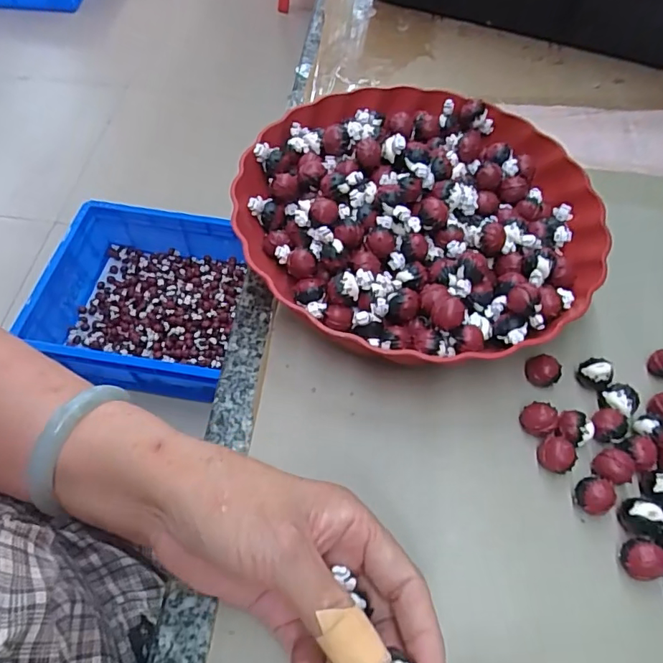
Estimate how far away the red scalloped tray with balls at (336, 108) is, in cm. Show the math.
Edges: (232, 224), (608, 224)
Physical size ≈ 26.8 cm
Size in the image = 608 − 232 = 376 px
Focal length ≈ 500 px
Depth = focal length × physical size ÷ size in the image = 500 × 26.8 ÷ 376 = 35.6 cm
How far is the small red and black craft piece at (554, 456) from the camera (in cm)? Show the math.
Edges: (536, 454), (576, 454)
Physical size ≈ 2.3 cm
Size in the image = 576 − 536 = 40 px
Depth = focal length × physical size ÷ size in the image = 500 × 2.3 ÷ 40 = 28.8 cm
